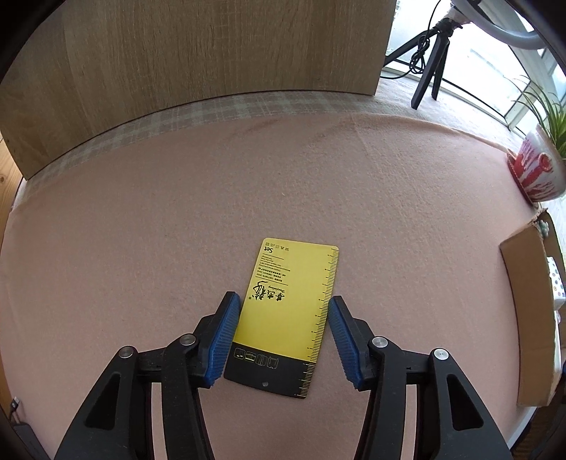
Prompt: Relative to the camera, is the yellow card at pixel (290, 311) nearer than point (193, 141)? Answer in JSON.
Response: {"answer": true}

Prompt: point (315, 326) further from lens than point (351, 357)
Answer in JSON.
Response: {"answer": true}

Prompt: If you measured from the camera, how much farther would point (216, 116) be than point (380, 322)? Measure in cm. Answer in JSON.
Response: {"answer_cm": 5.8}

Prompt: Quick one: depth of point (444, 293)? Measure in cm. Answer in JSON.
Response: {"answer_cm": 13.9}

Prompt: Please report the distance between the lens and point (297, 325). Measure in cm. Answer in JSON.
Response: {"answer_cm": 11.4}

Prompt: Straight-line distance, the yellow card at pixel (290, 311) to point (193, 141)? Measure in cm. Answer in JSON.
Response: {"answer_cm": 16.2}

